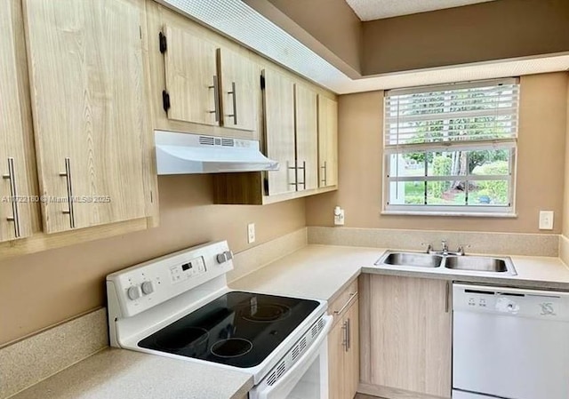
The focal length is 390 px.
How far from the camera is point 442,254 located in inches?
113

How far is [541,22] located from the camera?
219cm

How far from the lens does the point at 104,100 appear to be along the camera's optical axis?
3.76ft

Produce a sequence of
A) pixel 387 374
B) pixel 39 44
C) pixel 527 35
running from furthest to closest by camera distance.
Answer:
1. pixel 387 374
2. pixel 527 35
3. pixel 39 44

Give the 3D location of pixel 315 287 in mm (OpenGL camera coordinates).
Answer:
(170, -487, -2156)

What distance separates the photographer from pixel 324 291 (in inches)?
82.3

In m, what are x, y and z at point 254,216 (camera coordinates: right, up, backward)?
(-0.19, -0.11, -2.53)

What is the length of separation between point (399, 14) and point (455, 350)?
2155 millimetres

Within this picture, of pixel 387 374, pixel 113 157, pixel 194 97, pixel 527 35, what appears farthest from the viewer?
pixel 387 374

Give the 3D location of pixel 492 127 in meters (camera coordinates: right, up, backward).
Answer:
(1.49, 0.52, -2.79)

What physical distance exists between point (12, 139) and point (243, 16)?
3.22 feet

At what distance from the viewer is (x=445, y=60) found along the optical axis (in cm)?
242

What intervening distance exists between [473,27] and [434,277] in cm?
153

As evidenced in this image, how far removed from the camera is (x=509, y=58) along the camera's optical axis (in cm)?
226

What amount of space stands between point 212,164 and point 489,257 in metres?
2.23

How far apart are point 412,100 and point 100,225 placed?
254 centimetres

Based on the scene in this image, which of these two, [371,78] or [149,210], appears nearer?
[149,210]

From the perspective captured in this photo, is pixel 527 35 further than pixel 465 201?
No

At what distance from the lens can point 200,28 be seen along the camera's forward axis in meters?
1.58

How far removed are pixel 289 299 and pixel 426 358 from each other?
1185 millimetres

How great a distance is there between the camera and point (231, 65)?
1.75m

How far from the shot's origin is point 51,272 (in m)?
1.31
